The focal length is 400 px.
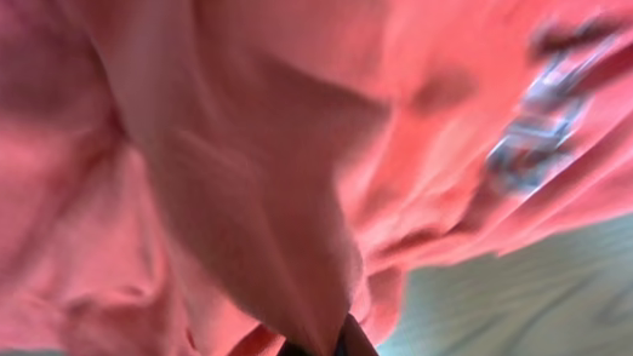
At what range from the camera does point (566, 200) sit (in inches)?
8.76

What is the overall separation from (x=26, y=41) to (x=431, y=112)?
0.16 m

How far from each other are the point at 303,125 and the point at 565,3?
0.14 metres

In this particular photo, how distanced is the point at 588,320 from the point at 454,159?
21.5 centimetres

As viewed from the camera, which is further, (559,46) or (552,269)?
(552,269)

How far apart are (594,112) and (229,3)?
197mm

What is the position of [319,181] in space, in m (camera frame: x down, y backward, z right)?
(0.001, -0.160, 0.001)

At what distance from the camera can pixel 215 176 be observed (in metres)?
0.15

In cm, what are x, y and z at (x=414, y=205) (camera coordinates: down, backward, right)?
(1.4, -19.2, 4.8)

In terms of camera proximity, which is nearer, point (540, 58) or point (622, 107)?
point (540, 58)

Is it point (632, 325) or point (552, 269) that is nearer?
point (552, 269)

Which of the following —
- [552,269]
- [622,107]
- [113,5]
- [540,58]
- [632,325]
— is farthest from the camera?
[632,325]

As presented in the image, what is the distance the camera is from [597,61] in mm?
205

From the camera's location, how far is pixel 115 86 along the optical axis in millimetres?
149

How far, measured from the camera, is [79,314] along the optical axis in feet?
0.56

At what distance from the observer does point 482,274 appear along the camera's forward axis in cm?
24.7

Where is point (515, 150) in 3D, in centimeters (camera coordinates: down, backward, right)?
(-1.4, -20.3, 10.4)

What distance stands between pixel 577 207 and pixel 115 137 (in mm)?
256

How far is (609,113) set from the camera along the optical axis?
21.5 centimetres

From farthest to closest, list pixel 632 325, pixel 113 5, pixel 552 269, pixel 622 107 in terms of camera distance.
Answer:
pixel 632 325, pixel 552 269, pixel 622 107, pixel 113 5

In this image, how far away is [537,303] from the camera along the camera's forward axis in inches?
10.68

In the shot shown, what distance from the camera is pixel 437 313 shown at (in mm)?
245

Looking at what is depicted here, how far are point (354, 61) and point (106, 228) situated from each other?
0.12m
